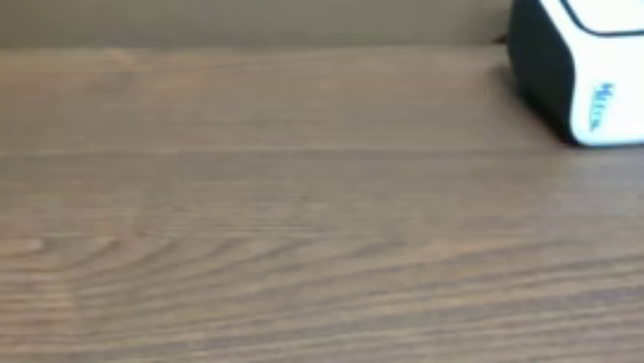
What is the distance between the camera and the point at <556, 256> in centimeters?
41.6 cm
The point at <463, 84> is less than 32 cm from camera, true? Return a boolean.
false
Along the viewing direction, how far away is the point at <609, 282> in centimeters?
40.1 cm
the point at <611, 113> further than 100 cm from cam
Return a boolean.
false
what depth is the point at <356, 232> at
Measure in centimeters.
41.9 cm
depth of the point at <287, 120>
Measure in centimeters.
51.7 cm
